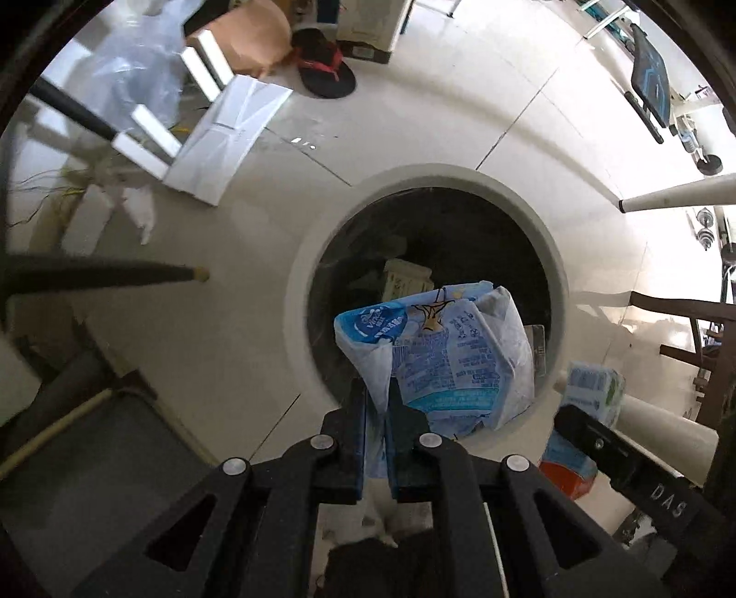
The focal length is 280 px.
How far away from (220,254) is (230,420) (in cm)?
30.5

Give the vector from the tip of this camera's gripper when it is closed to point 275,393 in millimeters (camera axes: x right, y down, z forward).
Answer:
(-165, 110, 334)

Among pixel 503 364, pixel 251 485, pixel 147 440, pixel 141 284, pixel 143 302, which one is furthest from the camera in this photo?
pixel 143 302

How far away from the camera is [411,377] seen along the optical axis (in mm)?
132

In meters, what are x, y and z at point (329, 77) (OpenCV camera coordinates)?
(-0.076, -0.449, 0.401)

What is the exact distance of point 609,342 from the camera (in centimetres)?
56.8

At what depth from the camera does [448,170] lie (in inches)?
7.93

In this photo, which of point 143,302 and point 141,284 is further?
point 143,302

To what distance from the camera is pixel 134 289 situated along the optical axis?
40.9cm

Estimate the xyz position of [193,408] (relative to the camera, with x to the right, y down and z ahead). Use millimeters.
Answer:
(-341, 189, 448)

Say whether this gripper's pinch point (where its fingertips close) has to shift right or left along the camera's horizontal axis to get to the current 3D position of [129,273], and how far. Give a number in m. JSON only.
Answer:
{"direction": "left", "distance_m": 0.245}

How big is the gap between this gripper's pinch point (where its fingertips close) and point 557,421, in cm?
13.1

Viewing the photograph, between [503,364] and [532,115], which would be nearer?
[503,364]

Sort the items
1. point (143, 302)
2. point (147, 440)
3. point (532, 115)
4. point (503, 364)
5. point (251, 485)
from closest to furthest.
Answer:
point (251, 485) < point (503, 364) < point (147, 440) < point (143, 302) < point (532, 115)

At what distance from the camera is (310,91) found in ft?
1.355

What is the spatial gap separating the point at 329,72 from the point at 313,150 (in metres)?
0.181

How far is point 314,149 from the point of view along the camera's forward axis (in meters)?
0.428

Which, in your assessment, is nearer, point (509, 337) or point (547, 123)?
point (509, 337)

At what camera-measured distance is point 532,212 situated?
0.665 ft

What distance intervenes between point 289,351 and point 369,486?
0.423m

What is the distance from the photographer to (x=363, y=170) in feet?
1.455

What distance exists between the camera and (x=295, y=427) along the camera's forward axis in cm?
47.4

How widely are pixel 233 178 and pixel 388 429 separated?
0.490m

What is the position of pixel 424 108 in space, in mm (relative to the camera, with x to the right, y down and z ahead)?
(110, -401, 443)

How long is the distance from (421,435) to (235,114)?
0.556 metres

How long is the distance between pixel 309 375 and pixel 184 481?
0.441 metres

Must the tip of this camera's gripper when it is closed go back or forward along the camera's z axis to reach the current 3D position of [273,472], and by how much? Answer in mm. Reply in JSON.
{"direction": "back", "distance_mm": 63}
